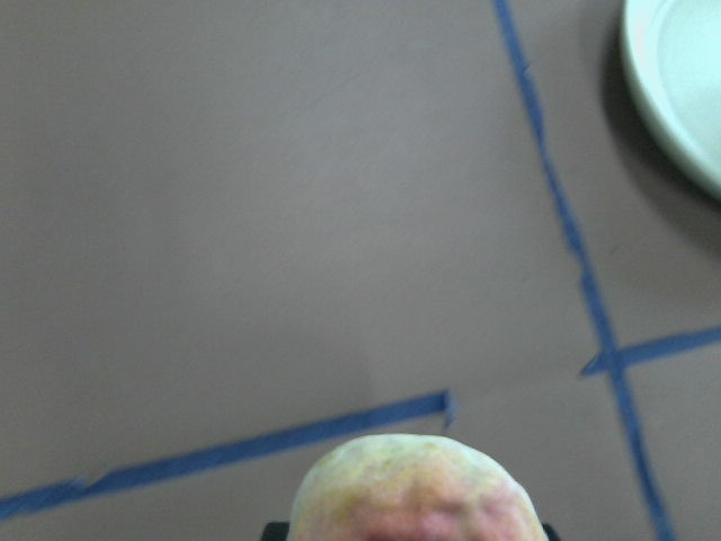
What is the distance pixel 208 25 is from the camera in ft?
1.038

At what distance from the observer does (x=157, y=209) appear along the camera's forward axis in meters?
0.281

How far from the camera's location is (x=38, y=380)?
25.1 centimetres

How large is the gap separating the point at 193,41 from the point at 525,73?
0.673 feet

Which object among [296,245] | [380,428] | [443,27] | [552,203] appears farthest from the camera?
[443,27]

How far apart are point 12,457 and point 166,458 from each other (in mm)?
70

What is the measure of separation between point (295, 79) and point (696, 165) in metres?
0.240

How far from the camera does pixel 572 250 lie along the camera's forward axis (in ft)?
0.975

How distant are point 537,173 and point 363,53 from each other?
0.129 meters

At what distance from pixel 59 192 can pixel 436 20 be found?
24.7 cm

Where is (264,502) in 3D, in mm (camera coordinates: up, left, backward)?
(-110, 46, -246)

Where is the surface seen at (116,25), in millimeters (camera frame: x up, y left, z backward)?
(145, 146, -310)

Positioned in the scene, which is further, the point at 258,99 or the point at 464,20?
the point at 464,20

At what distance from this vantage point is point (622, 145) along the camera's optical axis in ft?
1.044

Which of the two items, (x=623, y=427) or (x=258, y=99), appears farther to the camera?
(x=258, y=99)

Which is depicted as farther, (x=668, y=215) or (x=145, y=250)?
(x=668, y=215)

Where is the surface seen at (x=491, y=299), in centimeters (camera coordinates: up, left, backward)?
(-1.7, -7.1, -28.5)

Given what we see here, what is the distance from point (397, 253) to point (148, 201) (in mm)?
138

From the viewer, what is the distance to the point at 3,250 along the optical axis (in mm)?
267

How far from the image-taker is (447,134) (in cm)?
31.1

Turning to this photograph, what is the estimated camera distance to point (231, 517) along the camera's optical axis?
0.243 m

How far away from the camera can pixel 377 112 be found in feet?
1.020

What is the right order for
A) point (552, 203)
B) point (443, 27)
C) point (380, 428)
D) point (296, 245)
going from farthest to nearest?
point (443, 27), point (552, 203), point (296, 245), point (380, 428)
